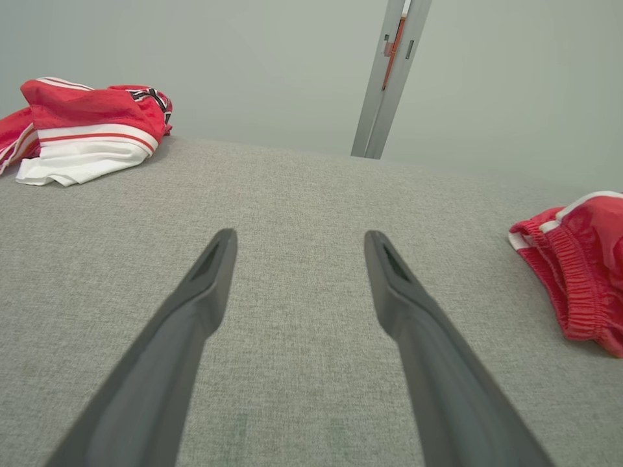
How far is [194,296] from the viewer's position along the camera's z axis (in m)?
0.077

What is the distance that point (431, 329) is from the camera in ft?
0.236

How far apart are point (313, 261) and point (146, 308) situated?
4.76 inches

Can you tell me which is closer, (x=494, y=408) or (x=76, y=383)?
(x=494, y=408)

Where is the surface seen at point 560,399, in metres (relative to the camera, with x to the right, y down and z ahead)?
(0.150, 0.101, 0.198)

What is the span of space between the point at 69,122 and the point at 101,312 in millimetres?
235

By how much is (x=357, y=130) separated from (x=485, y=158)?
326 mm

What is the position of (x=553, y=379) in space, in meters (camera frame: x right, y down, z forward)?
(0.152, 0.092, 0.207)

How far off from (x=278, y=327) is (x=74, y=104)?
0.993ft

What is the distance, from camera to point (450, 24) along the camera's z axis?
0.608 m

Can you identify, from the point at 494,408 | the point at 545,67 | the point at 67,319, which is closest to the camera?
the point at 494,408

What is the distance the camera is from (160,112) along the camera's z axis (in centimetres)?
35.1

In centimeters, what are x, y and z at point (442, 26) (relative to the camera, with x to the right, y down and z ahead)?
(25.5, -40.2, 61.0)

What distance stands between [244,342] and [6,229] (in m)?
0.213

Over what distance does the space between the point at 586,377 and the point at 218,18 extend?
711 millimetres

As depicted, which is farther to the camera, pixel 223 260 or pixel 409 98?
pixel 409 98

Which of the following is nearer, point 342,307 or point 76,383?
point 76,383

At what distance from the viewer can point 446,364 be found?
6.5cm

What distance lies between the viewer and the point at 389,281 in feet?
0.279

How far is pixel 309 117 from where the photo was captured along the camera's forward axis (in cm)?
69.8

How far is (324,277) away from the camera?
0.237 meters

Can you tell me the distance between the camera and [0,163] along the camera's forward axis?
0.283 metres

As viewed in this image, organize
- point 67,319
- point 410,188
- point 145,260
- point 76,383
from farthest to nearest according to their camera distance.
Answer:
point 410,188 > point 145,260 > point 67,319 > point 76,383
